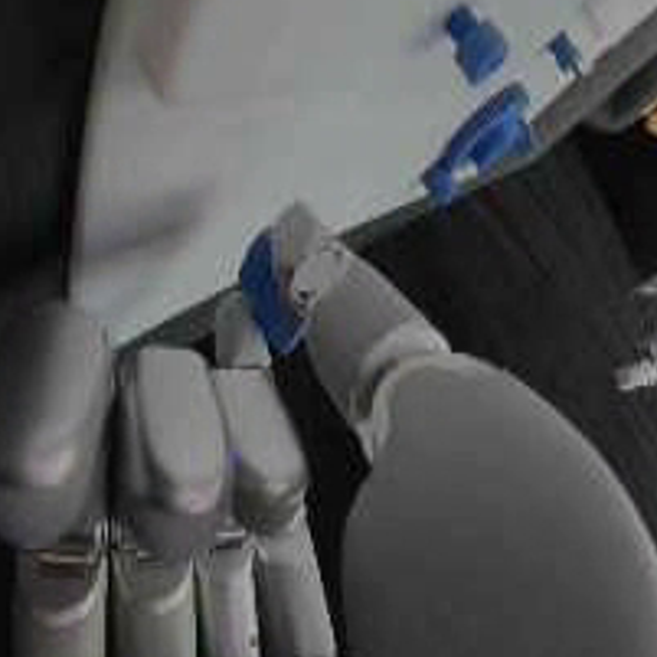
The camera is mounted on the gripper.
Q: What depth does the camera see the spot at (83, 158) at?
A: That's 82 mm.
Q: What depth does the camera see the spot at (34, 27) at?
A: That's 57 mm.
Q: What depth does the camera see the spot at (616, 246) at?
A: That's 1956 mm.
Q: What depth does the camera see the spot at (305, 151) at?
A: That's 150 mm.
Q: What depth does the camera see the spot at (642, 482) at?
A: That's 1344 mm.
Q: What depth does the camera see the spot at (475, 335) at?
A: That's 1064 mm.
